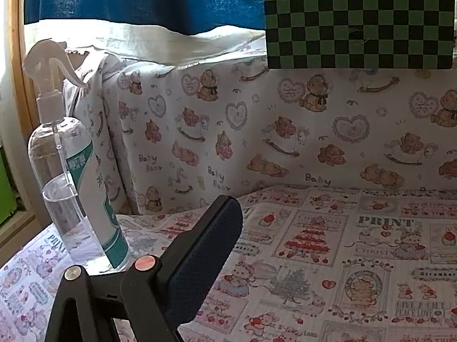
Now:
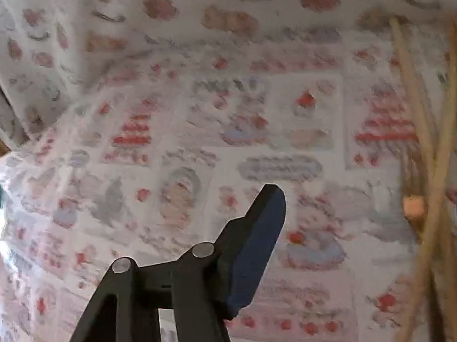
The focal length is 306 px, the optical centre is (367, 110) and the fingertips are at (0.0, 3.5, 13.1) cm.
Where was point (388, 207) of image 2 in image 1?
out of view
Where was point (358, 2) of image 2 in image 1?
out of view
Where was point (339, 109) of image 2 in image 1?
out of view
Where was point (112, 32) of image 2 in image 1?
[279, 162]
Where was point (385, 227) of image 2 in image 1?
out of view
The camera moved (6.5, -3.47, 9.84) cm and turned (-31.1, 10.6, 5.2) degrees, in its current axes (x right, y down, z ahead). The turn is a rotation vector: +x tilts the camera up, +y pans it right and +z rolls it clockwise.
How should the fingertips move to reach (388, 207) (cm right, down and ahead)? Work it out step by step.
Same point in image 1: out of view, so can't triangulate
Depth: about 14.2 cm
Right of the camera: about 1.0 cm
Down from the camera: about 4.7 cm
From the fingertips = (right, down, depth) - fingertips = (1.0, 4.7, 14.2) - (0.0, 3.5, 13.1) = (1.0, 1.2, 1.1) cm
Between the fingers? maybe
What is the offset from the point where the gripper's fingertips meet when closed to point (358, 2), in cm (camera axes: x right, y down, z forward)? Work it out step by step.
Same point in image 1: out of view, so can't triangulate
Depth: about 22.2 cm
Right of the camera: about -0.7 cm
Down from the camera: about -8.2 cm
From the fingertips = (right, down, depth) - fingertips = (-0.7, -8.2, 22.2) - (0.0, 3.5, 13.1) = (-0.7, -11.7, 9.1) cm
Between the fingers? no
